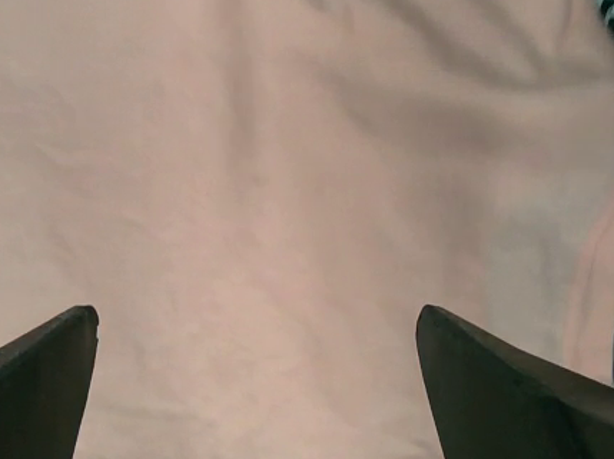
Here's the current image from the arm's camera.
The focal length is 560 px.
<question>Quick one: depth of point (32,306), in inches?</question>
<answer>15.7 inches.</answer>
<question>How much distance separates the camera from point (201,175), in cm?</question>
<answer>37.3 centimetres.</answer>
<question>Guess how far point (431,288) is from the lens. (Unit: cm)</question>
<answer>35.7 centimetres.</answer>
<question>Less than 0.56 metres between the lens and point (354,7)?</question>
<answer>Yep.</answer>
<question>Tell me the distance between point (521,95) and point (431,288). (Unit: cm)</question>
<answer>12.6 centimetres.</answer>
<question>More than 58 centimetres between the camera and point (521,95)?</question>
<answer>Nope.</answer>
